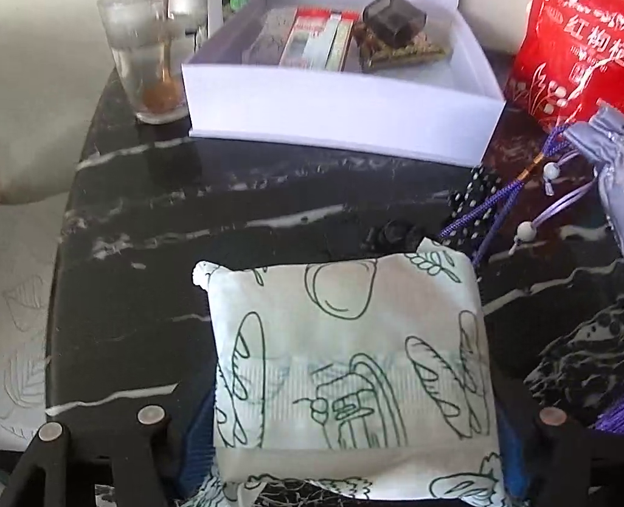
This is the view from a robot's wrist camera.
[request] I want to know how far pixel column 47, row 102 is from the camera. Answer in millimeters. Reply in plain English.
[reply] In this image, the depth of pixel column 47, row 102 is roughly 538mm.
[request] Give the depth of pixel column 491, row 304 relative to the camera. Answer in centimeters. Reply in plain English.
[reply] Pixel column 491, row 304 appears at a camera distance of 19.0cm.
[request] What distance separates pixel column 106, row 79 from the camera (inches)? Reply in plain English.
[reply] The depth of pixel column 106, row 79 is 21.6in.
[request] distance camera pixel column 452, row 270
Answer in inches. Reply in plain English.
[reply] The camera is separated from pixel column 452, row 270 by 3.6in.
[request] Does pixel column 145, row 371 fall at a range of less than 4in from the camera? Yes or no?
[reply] no
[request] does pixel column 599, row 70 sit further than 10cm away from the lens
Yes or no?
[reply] yes
